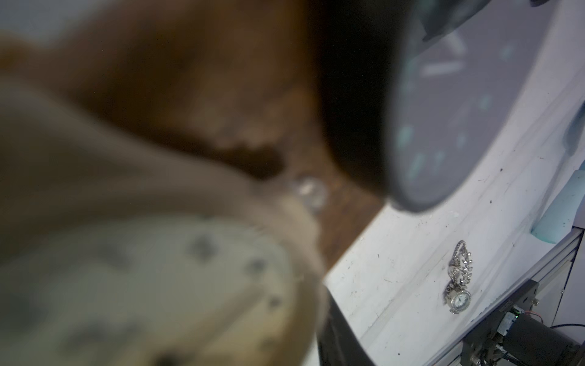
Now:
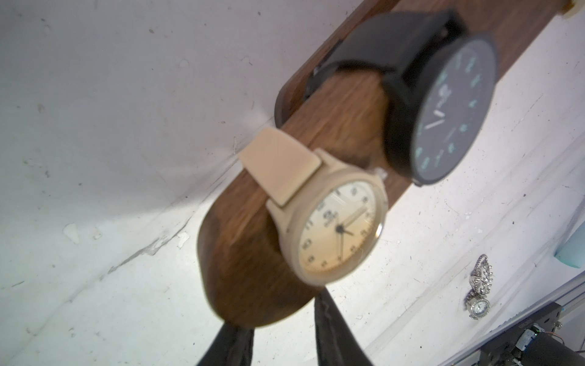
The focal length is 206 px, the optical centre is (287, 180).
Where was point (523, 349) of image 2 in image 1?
[505, 333]
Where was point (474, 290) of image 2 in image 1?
[454, 281]
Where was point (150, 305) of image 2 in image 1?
out of view
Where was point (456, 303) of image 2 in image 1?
[435, 298]
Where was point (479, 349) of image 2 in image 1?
[461, 341]
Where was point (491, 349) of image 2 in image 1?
[473, 339]
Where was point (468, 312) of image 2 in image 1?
[448, 306]
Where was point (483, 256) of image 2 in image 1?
[462, 242]
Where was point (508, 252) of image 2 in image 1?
[487, 235]
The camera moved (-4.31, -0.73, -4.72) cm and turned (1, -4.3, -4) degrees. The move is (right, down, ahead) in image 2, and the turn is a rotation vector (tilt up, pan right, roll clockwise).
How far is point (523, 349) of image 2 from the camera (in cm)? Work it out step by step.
Match in image 1: (505, 333)
Lens distortion: small, but non-square pixels can throw off triangulation
Estimated depth ≈ 32.5 cm
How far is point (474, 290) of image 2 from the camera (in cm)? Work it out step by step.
Match in image 1: (454, 281)
Lens distortion: small, but non-square pixels can throw off triangulation
Estimated depth ≈ 26.9 cm
